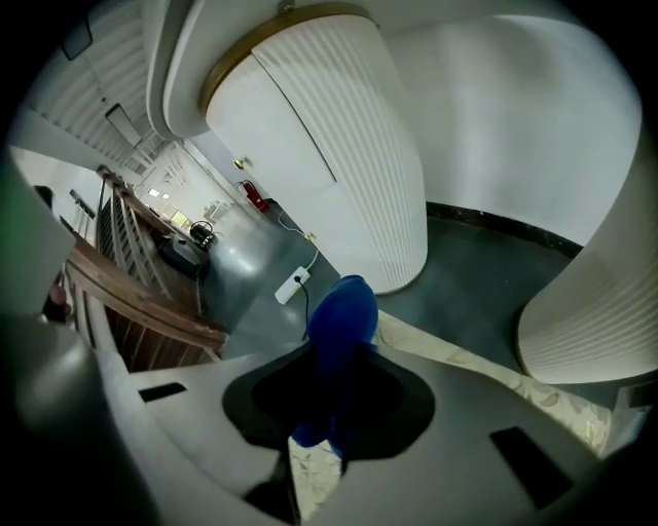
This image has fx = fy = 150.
### I'm trying to tell which is farther from the camera, pixel (371, 162) or pixel (343, 237). Reply in plain English.
Between pixel (371, 162) and pixel (343, 237), the object deeper in the scene is pixel (343, 237).

### In this picture, how far from the camera is pixel (283, 217)? Reply in plain English.
Relative to the camera, pixel (283, 217) sits at a depth of 1437 mm.

### What's the spatial distance between pixel (234, 224) and pixel (371, 162)? Reply in plain English.
The real-world distance between pixel (234, 224) and pixel (371, 162) is approximately 2568 mm.

### Which is closer to the camera if you compare pixel (299, 123) and pixel (234, 224)? Reply in plain English.
For pixel (299, 123) versus pixel (234, 224), closer to the camera is pixel (299, 123).

